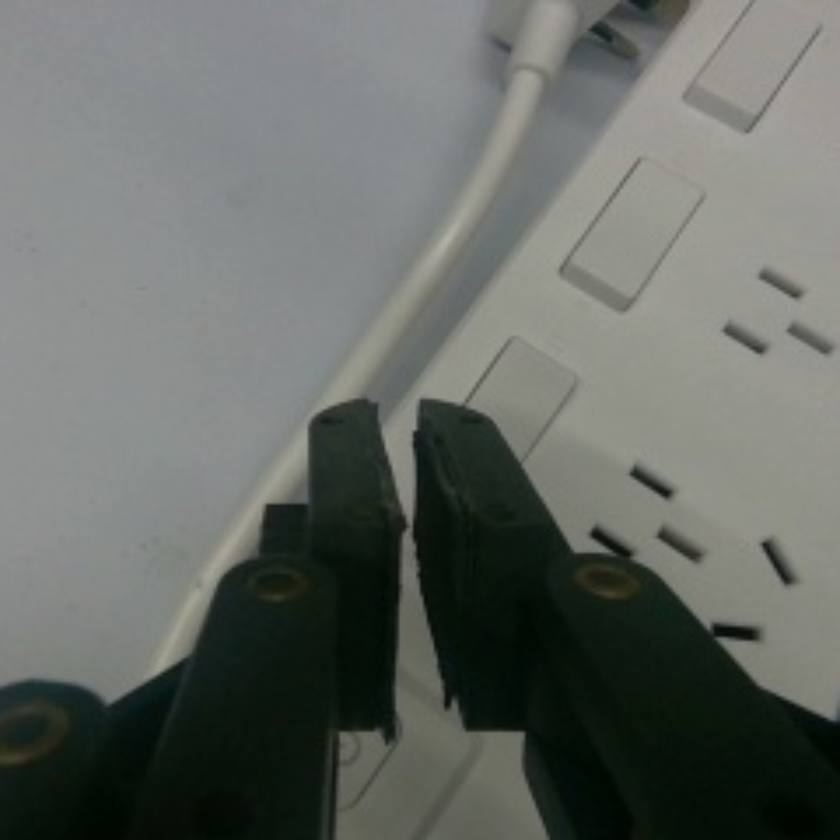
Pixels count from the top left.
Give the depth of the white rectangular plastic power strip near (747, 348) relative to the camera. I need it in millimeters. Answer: It's about 130 millimeters away.
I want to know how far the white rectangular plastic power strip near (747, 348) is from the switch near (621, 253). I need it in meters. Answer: My estimate is 0.027 meters.
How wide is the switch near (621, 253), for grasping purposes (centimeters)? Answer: It's about 1.3 centimeters across.
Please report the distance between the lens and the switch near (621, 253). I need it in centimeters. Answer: It's 13.6 centimeters away.
